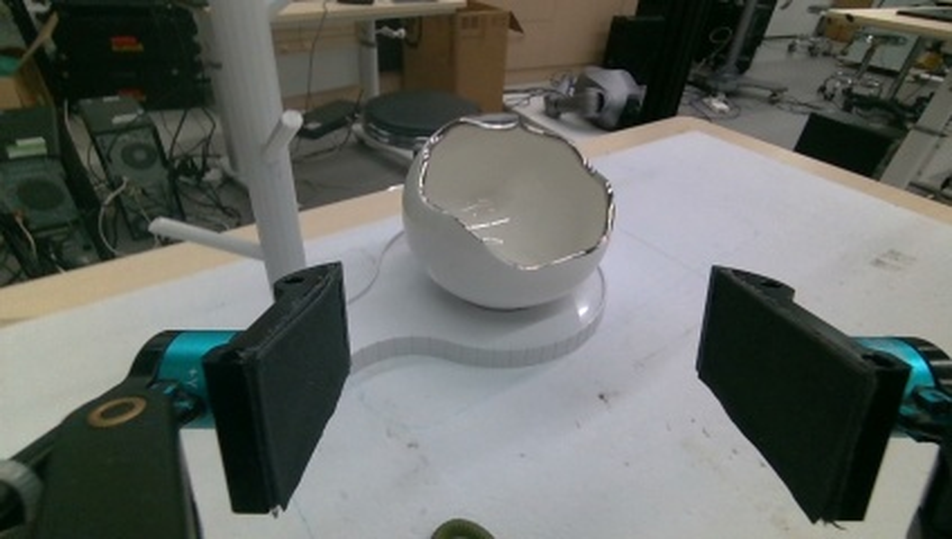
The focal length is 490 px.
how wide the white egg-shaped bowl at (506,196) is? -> about 125 mm
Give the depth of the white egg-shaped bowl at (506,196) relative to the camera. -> about 354 mm
